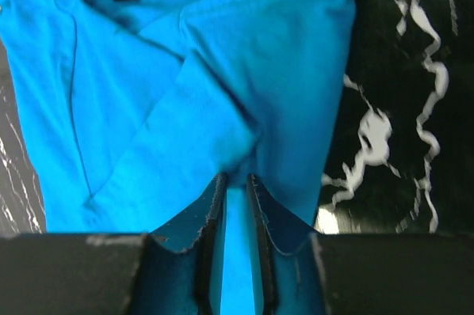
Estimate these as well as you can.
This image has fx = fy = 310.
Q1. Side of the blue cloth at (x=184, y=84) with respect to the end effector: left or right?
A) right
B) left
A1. B

